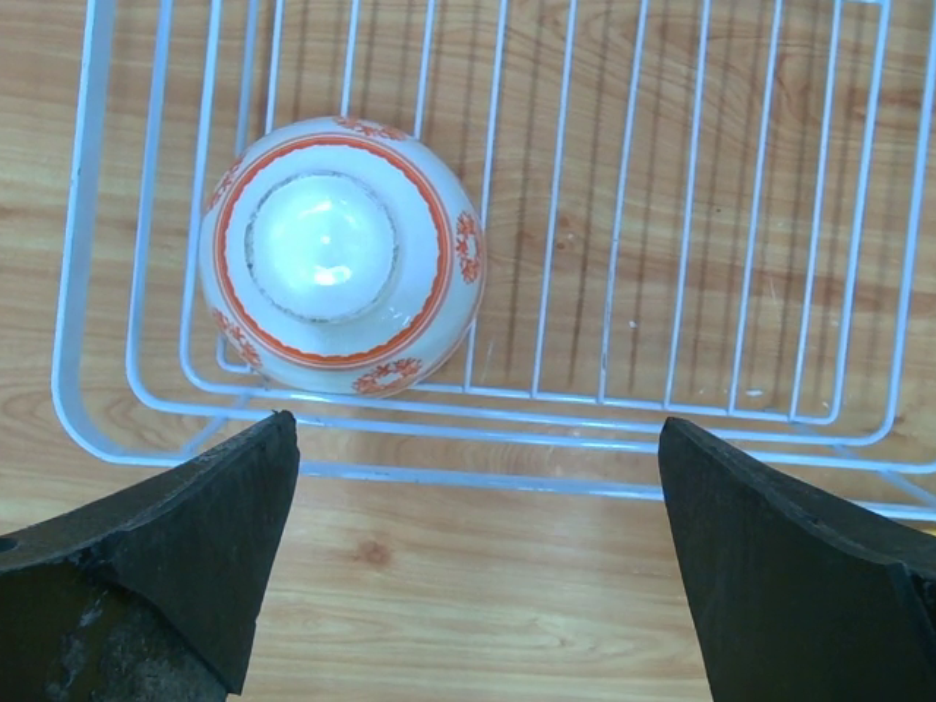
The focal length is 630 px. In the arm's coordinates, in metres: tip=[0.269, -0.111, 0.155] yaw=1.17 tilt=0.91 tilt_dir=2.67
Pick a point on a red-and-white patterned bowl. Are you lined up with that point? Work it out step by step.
Red-and-white patterned bowl: pixel (341, 225)
Spot straight below the gripper: (447, 400)
Gap right in the picture ≈ -0.039 m
Gap up in the picture ≈ 0.059 m
Picture right, in the arm's axes = (cos(yaw), sin(yaw)) = (cos(1.17), sin(1.17)) = (0.390, 0.921)
Picture up, in the arm's axes = (-sin(yaw), cos(yaw)) = (-0.921, 0.390)
Move = gap right * picture right + gap up * picture up = -0.039 * (0.390, 0.921) + 0.059 * (-0.921, 0.390) = (-0.070, -0.013) m
Target = tip + move = (0.269, -0.111) + (-0.070, -0.013) = (0.199, -0.124) m
Length of the move = sqrt((-0.070)^2 + (-0.013)^2) = 0.071 m
Lined up (within 0.02 m)? 0.071 >= 0.02, so no
